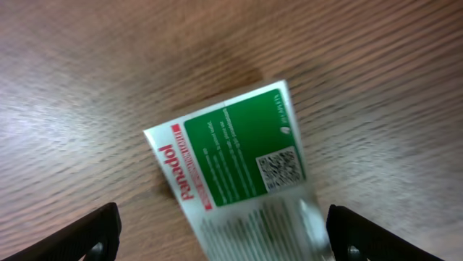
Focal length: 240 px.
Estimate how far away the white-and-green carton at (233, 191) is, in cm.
8.8
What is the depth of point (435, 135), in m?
0.11
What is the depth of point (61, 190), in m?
0.12
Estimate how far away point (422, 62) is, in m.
0.10
